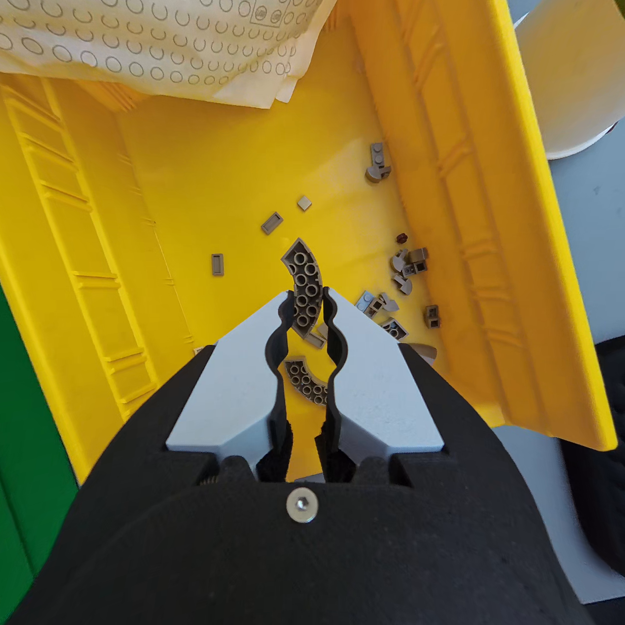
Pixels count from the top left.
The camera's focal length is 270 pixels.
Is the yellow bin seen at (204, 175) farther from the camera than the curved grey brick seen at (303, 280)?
Yes.
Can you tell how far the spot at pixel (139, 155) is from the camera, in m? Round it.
Around 0.20 m.
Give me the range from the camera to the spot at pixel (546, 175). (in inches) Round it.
Around 4 in.
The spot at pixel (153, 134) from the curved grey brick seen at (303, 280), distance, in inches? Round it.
Around 7 in.
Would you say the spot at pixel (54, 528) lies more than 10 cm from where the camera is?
Yes.
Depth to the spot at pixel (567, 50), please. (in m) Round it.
Around 0.13 m.
